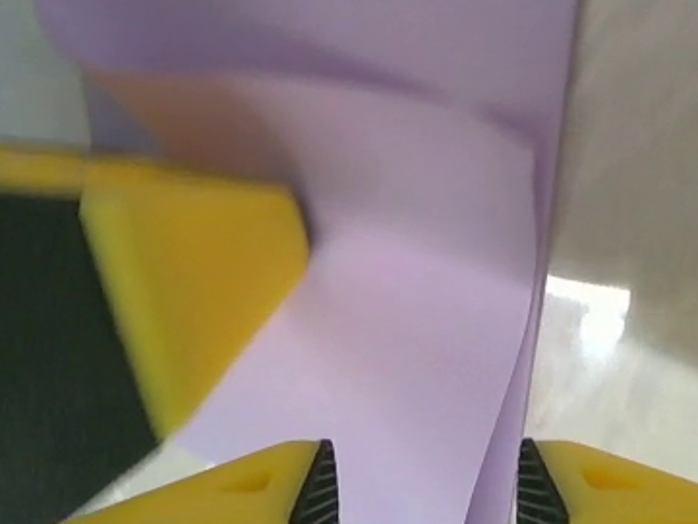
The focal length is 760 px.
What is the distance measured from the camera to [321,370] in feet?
0.478

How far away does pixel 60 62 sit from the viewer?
0.153 meters

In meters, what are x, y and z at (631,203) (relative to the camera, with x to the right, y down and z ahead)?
(0.037, -0.008, 0.097)

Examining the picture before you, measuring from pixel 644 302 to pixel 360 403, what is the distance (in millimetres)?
60

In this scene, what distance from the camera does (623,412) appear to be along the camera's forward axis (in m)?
0.112

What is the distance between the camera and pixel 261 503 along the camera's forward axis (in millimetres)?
77

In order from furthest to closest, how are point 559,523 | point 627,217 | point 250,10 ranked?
point 250,10 → point 627,217 → point 559,523

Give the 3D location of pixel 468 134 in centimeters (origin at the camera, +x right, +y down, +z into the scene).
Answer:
(1.7, -1.8, 10.7)

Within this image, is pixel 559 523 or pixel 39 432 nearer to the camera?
pixel 559 523

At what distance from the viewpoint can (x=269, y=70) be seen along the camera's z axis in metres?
0.123

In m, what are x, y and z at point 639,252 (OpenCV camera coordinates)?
(0.039, -0.001, 0.099)

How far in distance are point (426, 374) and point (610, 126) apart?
55 mm

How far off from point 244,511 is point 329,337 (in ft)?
0.218

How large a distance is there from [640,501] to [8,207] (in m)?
0.079

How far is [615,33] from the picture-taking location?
0.089 metres

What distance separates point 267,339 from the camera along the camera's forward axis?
5.95 inches

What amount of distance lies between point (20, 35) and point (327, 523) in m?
0.118

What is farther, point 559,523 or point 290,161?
point 290,161

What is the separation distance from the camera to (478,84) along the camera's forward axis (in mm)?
103

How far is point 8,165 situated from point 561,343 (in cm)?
8.7

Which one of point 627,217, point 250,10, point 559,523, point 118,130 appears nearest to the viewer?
point 559,523

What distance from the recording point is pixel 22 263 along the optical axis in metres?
0.098
